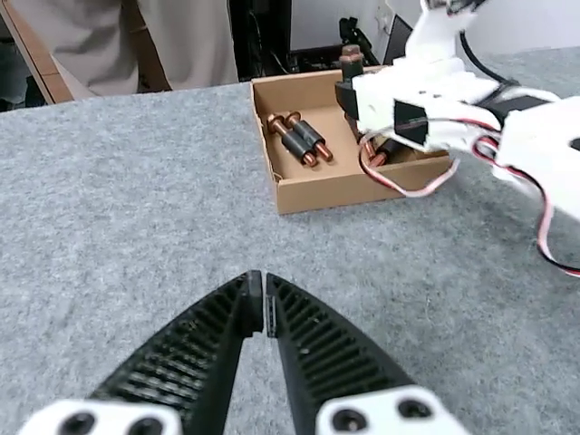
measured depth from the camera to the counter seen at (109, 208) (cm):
38.6
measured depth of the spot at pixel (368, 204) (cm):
36.0
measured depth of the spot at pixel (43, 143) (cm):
46.0
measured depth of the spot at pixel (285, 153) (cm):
41.0
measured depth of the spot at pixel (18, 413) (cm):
27.1
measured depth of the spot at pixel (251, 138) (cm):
43.5
